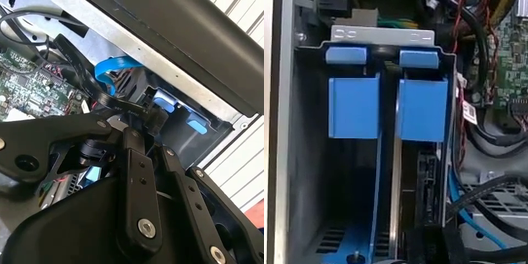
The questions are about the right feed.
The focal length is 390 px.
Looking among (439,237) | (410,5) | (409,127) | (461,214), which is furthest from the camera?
(410,5)

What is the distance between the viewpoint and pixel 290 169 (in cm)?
16.3

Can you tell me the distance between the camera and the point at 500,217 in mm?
224

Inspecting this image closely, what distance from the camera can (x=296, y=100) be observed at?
0.165 metres

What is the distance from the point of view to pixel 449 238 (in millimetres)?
133

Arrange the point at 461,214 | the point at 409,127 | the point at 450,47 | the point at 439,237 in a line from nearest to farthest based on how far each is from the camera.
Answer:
the point at 439,237, the point at 409,127, the point at 461,214, the point at 450,47

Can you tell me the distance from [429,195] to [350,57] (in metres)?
0.071

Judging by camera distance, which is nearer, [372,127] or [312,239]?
[372,127]

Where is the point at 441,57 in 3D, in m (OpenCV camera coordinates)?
(0.020, -0.032, 0.165)

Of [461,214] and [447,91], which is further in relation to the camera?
[461,214]

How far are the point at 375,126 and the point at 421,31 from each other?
1.76 inches

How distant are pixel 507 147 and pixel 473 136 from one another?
0.031m

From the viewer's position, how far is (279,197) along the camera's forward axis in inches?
6.27

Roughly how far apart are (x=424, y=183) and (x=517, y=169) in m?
0.167

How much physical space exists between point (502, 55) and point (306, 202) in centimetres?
18.6

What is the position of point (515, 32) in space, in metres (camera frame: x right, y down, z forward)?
(0.093, -0.077, 0.295)

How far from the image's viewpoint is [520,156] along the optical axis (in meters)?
0.315

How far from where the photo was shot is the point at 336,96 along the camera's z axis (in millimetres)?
166

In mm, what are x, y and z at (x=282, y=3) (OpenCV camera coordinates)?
(-45, -51, 151)

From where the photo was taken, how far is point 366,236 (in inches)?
9.32

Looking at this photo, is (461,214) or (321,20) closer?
(321,20)

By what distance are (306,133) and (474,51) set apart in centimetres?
14.0

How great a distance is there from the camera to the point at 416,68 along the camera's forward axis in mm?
166
